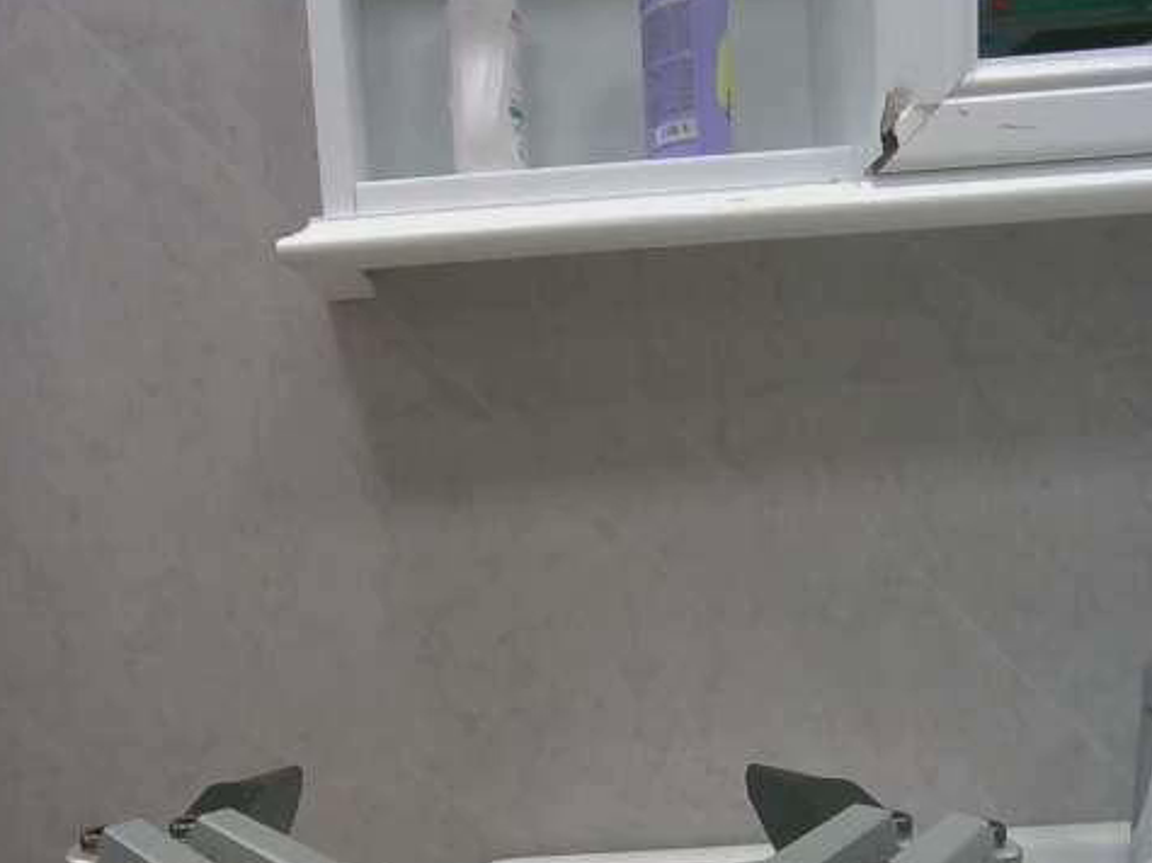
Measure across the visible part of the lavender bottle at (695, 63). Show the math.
Real span ≈ 4.4 cm
Edge pixels: (643, 65), (730, 62)
Span in the image = √((730 - 643)² + (65 - 62)²) = 87 px
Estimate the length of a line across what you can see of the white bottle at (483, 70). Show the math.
Real span ≈ 3.7 cm
Edge pixels: (451, 72), (521, 69)
Span in the image = √((521 - 451)² + (72 - 69)²) = 70 px
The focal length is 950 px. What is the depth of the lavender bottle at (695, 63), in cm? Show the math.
Distance = focal length · real span / span in the image = 950 · 4.4 / 87 = 48.0 cm
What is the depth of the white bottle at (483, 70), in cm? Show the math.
Distance = focal length · real span / span in the image = 950 · 3.7 / 70 = 50.2 cm
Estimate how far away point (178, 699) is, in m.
0.611
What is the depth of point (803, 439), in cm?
57.8
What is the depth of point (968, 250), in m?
0.562
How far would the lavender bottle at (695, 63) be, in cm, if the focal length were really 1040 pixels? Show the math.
Distance = focal length · real span / span in the image = 1040 · 4.4 / 87 = 52.6 cm
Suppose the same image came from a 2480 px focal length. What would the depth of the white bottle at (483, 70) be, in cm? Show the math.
Distance = focal length · real span / span in the image = 2480 · 3.7 / 70 = 131.1 cm
